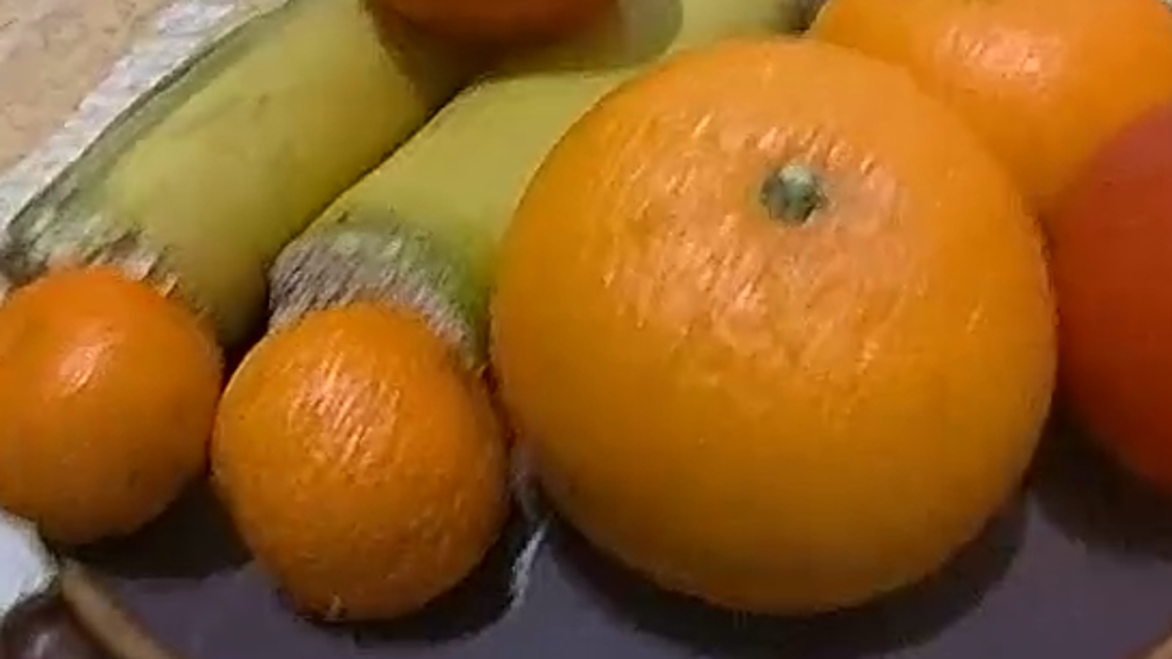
Question: If this photo were rotated 360 degrees, which side would the big orange near column 772, row 309 be on, right or left?
Answer: Right.

Question: Would panning the wrist camera slightly right bring the big orange near column 772, row 309 nearer the image centre?
Answer: Yes.

